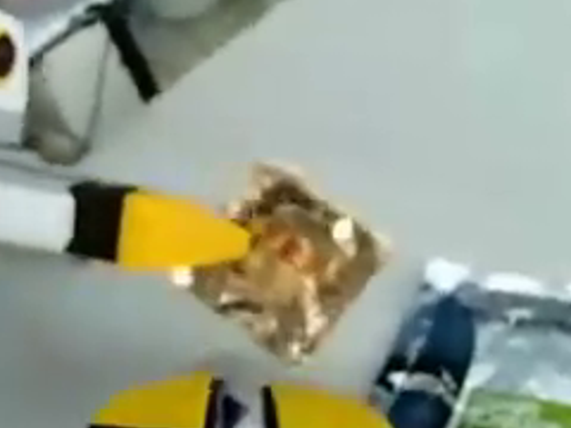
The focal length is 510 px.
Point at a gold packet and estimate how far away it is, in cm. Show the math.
Pixel: (312, 260)
Opposite edges: (241, 322), (328, 203)
Apparent span = sqrt((328 - 241)^2 + (322 - 203)^2) = 147 px
Physical span ≈ 5.7 cm
Depth = focal length * physical span / apparent span = 510 * 5.7 / 147 = 19.8 cm
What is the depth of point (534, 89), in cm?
33.2
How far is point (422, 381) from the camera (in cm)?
18.8
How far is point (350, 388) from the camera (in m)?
0.202
